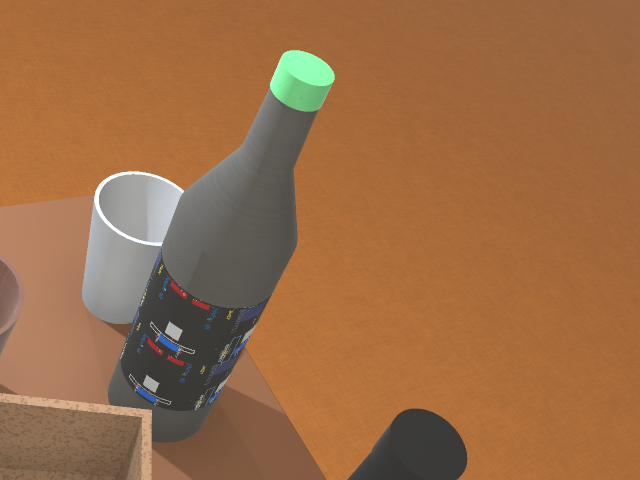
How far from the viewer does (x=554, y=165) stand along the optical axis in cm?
247.9

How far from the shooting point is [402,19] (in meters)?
2.77

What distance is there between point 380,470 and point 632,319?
1929mm

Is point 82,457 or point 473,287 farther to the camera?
point 473,287

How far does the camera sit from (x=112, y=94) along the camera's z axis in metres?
1.94

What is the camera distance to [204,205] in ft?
1.64

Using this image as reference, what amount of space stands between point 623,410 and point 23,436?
1.56m

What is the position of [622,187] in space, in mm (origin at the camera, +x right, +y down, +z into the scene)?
(876, -152, 2543)

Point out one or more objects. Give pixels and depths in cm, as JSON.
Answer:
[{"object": "bottle", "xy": [220, 262], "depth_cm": 50.2}]

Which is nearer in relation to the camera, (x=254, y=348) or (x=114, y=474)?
(x=114, y=474)

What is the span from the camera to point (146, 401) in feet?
1.94

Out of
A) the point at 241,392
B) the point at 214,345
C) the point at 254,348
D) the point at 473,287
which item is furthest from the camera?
the point at 473,287

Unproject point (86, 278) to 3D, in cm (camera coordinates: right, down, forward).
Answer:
(-17.6, 2.9, 66.3)

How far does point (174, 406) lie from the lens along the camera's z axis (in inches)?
23.29

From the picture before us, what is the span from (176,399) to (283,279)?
1144mm

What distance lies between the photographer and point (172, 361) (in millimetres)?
562

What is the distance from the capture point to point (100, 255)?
0.63 meters

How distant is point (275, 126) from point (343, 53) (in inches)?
81.00
